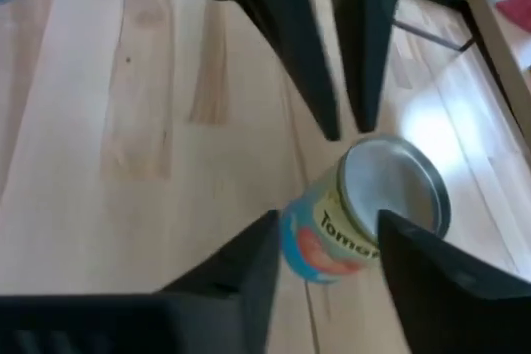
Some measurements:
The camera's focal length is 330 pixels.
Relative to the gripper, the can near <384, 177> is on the right.
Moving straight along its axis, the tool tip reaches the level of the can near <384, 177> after 6.7 centimetres.
